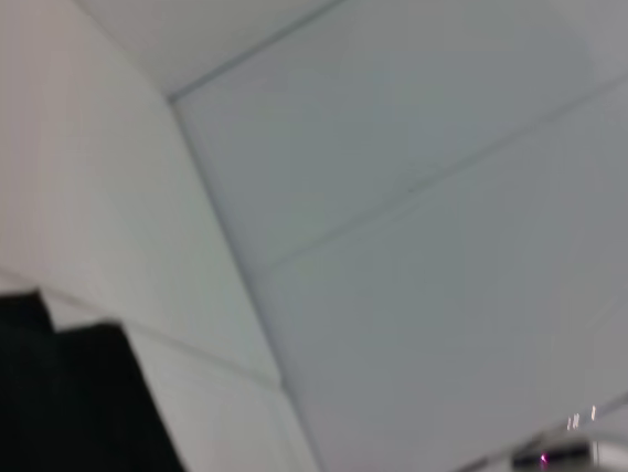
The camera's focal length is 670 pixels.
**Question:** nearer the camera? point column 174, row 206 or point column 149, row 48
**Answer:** Point column 174, row 206 is nearer.

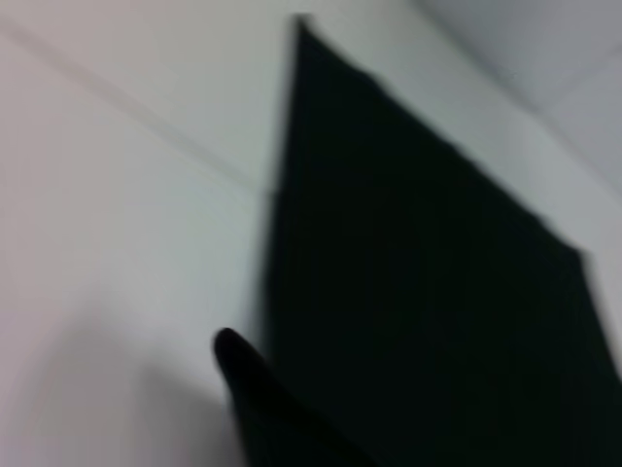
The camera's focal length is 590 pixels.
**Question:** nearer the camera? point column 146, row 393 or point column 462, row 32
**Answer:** Point column 146, row 393 is nearer.

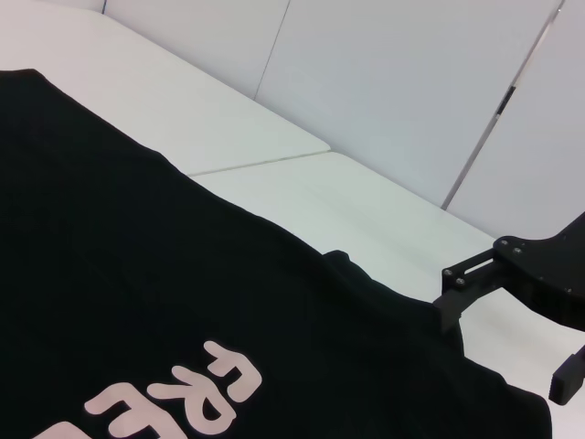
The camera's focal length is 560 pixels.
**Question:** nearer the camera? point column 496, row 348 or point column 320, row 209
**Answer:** Point column 496, row 348 is nearer.

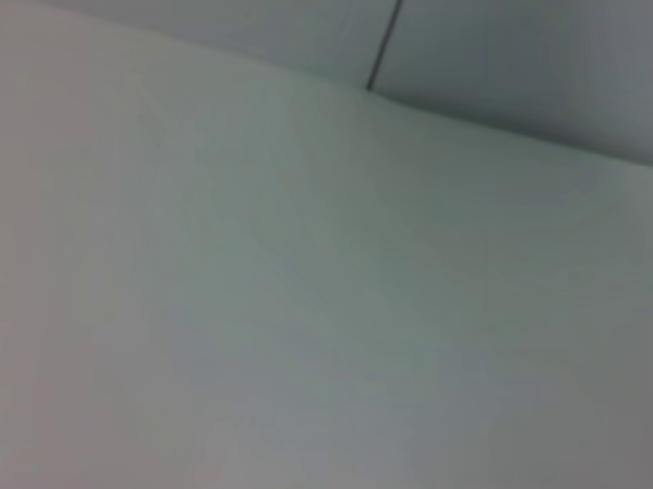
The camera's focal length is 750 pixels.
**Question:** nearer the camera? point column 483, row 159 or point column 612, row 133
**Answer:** Point column 483, row 159 is nearer.

